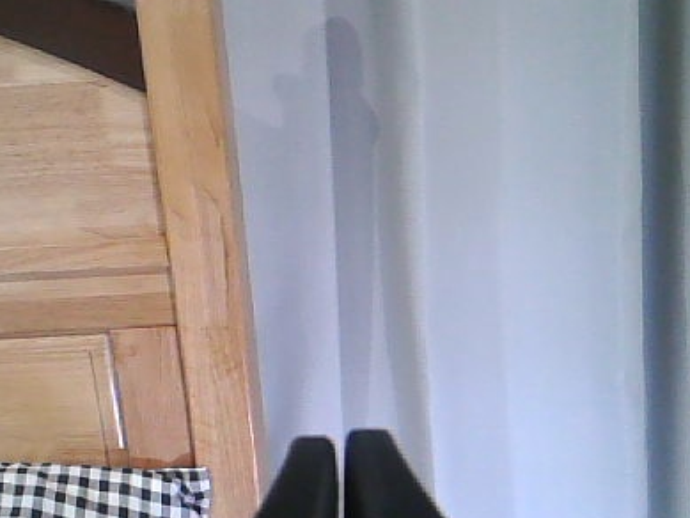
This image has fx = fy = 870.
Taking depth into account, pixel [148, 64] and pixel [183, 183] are 0.103 m apart.
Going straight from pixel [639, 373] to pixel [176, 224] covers 0.490 m.
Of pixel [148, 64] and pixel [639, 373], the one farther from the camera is pixel [639, 373].
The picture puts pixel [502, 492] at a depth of 0.938 m.
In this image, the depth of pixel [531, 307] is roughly 0.903 m.
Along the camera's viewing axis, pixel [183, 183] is 0.762 m out.
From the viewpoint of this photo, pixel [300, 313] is 0.935 m away.
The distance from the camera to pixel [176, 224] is 0.772 m.
